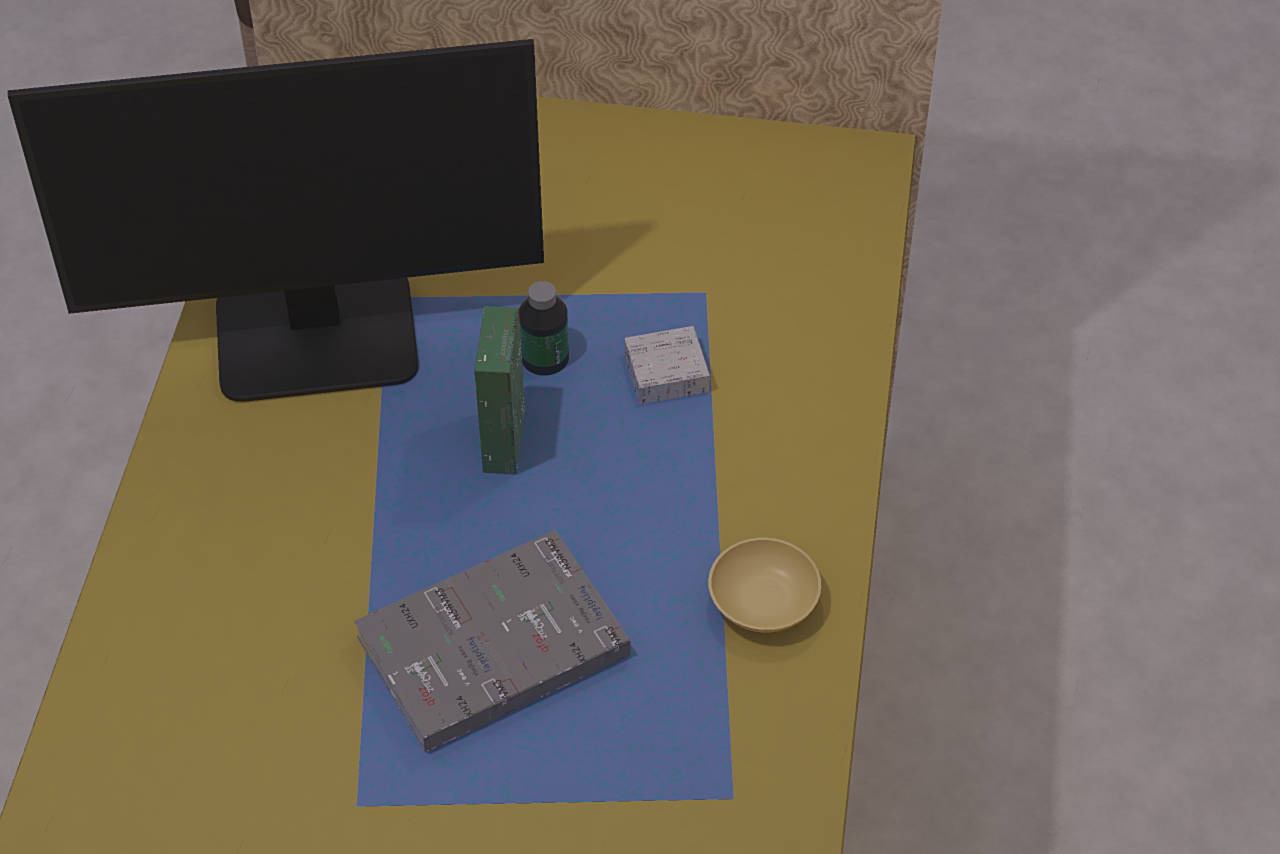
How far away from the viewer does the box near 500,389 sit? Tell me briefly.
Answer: 2.43 metres, roughly.
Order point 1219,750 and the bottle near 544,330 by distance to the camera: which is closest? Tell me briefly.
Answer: The bottle near 544,330, by the look of it.
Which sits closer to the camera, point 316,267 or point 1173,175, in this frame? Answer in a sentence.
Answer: Point 316,267 is nearer the lens.
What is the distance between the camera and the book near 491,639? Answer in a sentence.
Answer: The depth is 2.37 metres.
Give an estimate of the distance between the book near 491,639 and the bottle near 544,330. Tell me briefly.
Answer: About 0.38 metres, straight-line.
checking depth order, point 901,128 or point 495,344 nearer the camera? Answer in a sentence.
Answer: I'd say point 495,344.
